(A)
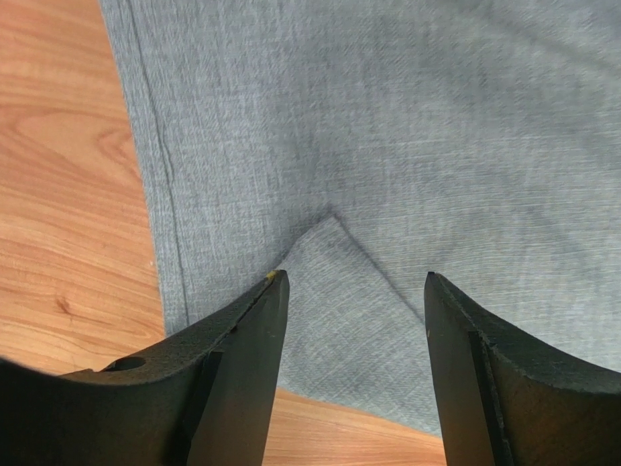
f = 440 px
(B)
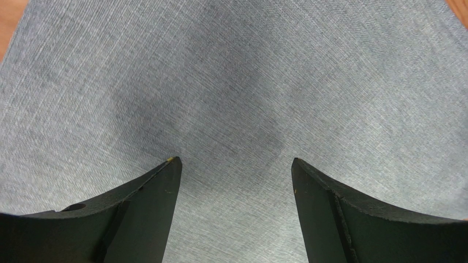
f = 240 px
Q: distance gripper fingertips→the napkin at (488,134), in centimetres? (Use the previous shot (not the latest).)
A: It's 8.9 centimetres.
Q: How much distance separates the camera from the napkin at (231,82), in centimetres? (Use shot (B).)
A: 14.5 centimetres from the camera.
